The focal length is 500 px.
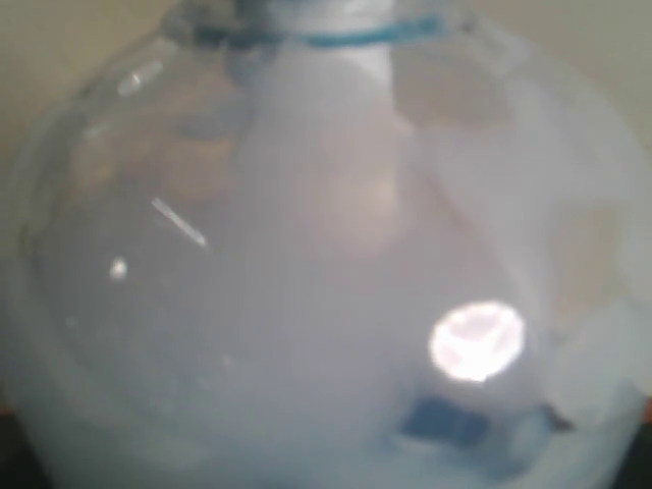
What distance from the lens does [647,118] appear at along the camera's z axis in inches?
13.21

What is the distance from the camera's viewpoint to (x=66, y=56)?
17.24 inches

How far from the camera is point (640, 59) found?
12.45 inches
